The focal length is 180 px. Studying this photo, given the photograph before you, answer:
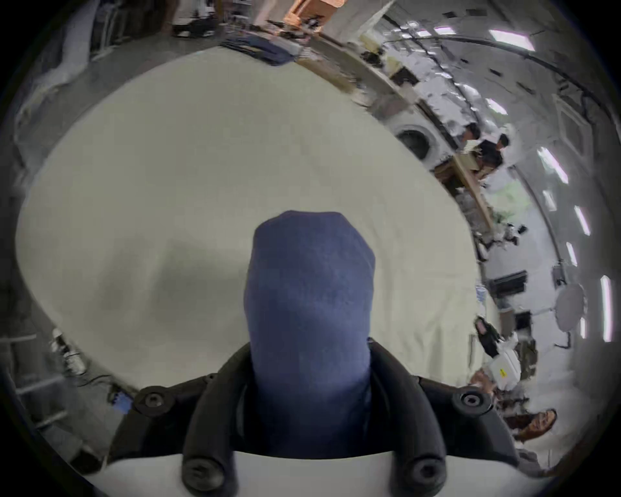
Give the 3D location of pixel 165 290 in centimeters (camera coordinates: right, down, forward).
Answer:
(-16.0, 4.5, 15.9)

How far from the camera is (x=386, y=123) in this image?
112.2 centimetres

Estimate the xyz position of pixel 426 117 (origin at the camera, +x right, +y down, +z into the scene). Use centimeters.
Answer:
(85.3, -96.5, 95.1)

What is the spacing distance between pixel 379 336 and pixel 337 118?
1.955 feet

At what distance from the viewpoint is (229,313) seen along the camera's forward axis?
0.630 feet

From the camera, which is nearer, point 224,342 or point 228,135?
point 224,342

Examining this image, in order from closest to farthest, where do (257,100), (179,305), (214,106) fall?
(179,305)
(214,106)
(257,100)

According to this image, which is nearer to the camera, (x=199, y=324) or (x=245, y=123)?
(x=199, y=324)

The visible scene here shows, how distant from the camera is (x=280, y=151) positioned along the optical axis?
30.3 cm

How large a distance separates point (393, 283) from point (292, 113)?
0.45 meters

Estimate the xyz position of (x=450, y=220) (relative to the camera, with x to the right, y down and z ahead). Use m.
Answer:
(0.742, -0.150, 0.792)

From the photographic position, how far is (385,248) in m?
0.37

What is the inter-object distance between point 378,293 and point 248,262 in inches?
9.32

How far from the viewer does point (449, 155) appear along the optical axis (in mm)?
1140

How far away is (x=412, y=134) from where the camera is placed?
1138 millimetres

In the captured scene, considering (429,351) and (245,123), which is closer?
(245,123)

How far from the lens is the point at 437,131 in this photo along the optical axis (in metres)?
1.00

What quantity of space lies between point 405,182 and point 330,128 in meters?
0.34

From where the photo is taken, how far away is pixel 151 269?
0.15m

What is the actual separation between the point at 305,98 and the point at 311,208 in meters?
0.40

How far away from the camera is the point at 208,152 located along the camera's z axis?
0.23 meters

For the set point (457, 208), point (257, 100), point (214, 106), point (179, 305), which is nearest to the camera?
point (179, 305)

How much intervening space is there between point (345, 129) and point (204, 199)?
0.46 meters
